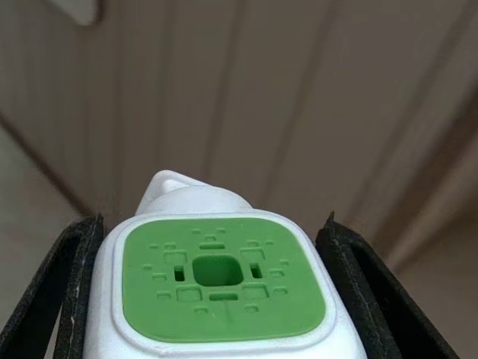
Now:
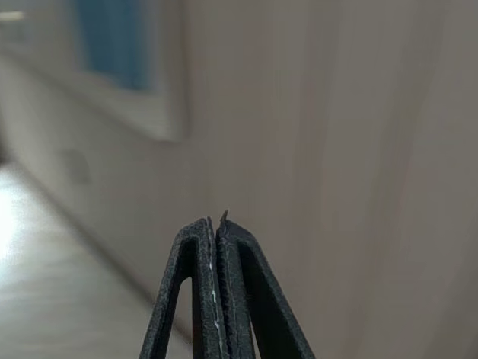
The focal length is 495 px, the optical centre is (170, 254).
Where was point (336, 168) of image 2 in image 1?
[253, 90]
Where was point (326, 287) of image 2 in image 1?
hidden
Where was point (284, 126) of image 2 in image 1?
[208, 36]
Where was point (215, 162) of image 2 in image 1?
[134, 60]
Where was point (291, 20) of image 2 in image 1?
out of view
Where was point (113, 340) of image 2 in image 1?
[22, 226]
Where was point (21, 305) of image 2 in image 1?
out of view
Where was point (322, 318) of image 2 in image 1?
hidden
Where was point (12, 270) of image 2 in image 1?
out of view
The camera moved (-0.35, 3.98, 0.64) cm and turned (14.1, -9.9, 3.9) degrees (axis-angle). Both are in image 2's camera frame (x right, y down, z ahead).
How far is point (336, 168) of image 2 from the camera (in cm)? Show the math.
Match in image 1: (253, 90)
Lens distortion: small
Corrected for the turn = (253, 90) rotated by (-14.1, 9.9, -3.9) degrees = (331, 205)
Parallax in y = 205 - 168 = 37 px
Pixels from centre = 205 - 254 = -49 px
Depth = (focal length * move down - pixels from centre * move ahead) / parallax = (495 * 3.98 - (-49) * 0.64) / 37 = (1970.1 - (-31.36)) / 37 = 2001.46 / 37 = 54.1 cm
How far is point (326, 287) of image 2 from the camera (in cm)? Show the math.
Match in image 1: hidden, so can't triangulate
Depth ~ 65.2 cm
